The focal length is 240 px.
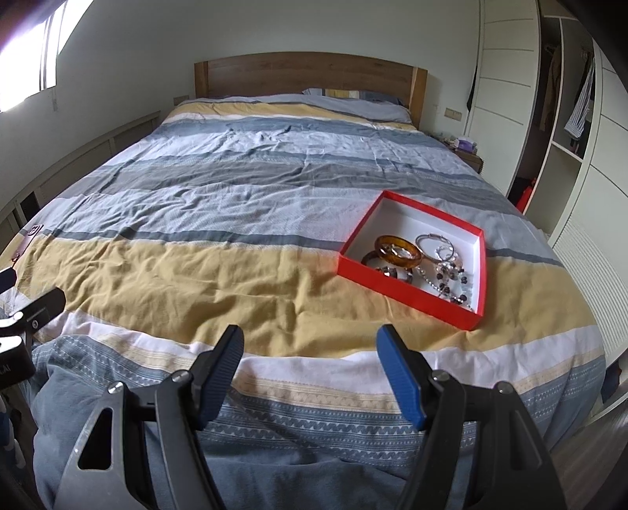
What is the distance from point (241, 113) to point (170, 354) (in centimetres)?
148.2

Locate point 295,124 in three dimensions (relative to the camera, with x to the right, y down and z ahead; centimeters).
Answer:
(-7.4, -68.6, 103.9)

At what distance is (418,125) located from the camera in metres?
1.657

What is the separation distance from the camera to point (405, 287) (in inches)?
10.85

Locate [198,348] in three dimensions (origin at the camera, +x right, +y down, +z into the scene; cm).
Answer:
(-11.8, 8.8, 22.4)

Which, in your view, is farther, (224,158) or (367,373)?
(224,158)

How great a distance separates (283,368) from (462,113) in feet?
7.721

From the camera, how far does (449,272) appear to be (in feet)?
1.075

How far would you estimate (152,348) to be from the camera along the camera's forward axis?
0.194 m

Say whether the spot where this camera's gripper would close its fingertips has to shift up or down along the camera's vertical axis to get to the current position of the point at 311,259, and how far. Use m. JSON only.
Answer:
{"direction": "up", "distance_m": 0.044}

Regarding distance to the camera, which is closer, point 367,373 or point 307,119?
point 367,373

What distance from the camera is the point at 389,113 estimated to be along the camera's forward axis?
4.372 ft

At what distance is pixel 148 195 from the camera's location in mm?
466

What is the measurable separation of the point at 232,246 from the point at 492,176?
1870 millimetres

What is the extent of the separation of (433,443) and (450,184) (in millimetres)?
747

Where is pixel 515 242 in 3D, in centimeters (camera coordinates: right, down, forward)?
(46.5, -5.1, 39.7)

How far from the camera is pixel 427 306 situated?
0.899 feet

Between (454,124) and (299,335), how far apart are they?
2265 mm

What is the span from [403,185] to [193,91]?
2050 millimetres

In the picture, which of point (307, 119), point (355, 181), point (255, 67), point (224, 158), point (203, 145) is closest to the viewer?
point (355, 181)

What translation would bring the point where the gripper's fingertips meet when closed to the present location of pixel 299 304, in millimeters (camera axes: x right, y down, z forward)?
(-14, 11, 157)

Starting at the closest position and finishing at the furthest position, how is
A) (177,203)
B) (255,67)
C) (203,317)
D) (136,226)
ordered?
(203,317)
(136,226)
(177,203)
(255,67)

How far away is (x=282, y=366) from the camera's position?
20.4 centimetres

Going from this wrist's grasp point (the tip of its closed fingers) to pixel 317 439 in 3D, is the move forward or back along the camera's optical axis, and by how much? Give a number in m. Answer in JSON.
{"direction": "forward", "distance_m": 0.033}

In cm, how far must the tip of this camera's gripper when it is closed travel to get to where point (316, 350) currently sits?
11.7

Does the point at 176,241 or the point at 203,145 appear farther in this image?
the point at 203,145

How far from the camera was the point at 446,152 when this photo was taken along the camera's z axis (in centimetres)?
91.1
